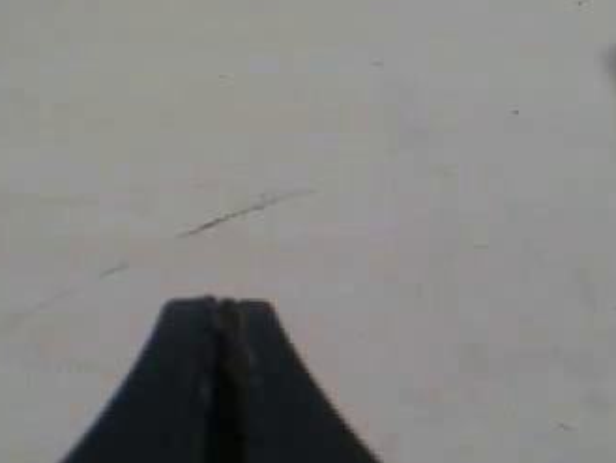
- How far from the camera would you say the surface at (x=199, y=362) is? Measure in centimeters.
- Around 10 cm
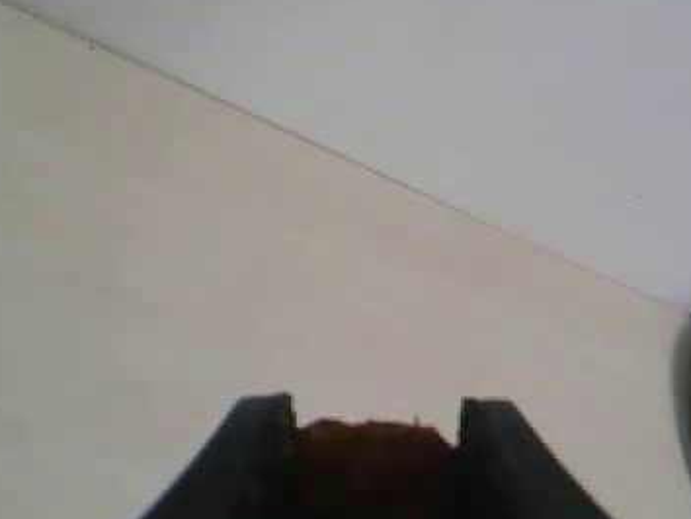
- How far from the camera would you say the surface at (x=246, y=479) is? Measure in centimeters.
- Around 9 cm
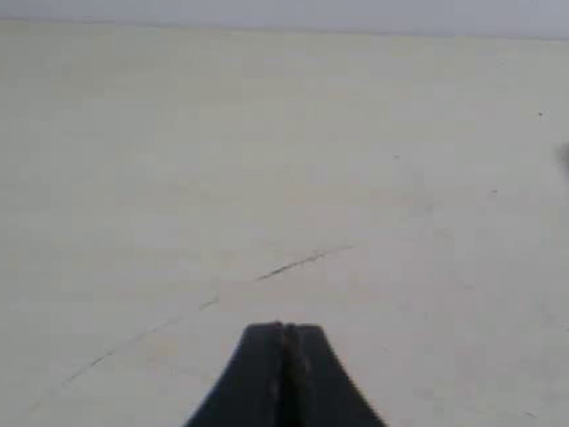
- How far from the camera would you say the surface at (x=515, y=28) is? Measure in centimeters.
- Around 67 cm
